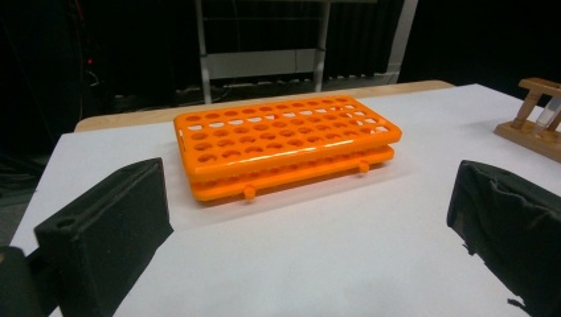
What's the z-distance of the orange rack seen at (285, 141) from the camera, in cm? From where the picture was taken, the orange rack seen at (285, 141) is about 30.3 centimetres away.
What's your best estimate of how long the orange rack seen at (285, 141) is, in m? The physical length of the orange rack seen at (285, 141) comes to roughly 0.241 metres.
